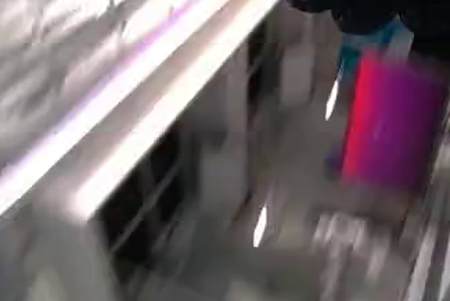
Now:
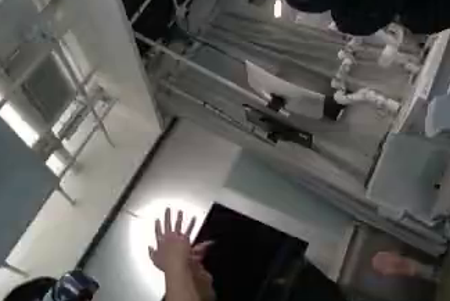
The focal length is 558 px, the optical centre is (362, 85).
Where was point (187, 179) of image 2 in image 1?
out of view
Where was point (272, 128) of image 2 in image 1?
out of view
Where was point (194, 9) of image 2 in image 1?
[174, 236]
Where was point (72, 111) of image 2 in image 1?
out of view
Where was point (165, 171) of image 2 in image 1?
out of view
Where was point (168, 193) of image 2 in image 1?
out of view
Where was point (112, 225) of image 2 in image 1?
out of view
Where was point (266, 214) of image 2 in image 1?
out of view
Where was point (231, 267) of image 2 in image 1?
out of view
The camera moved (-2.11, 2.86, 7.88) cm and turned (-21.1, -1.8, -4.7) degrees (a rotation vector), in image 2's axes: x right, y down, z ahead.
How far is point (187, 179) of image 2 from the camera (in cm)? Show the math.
In image 1: out of view, so can't triangulate
Depth ≈ 429.5 cm
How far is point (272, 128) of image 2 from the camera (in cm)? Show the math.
In image 1: out of view, so can't triangulate
Depth ≈ 421.0 cm
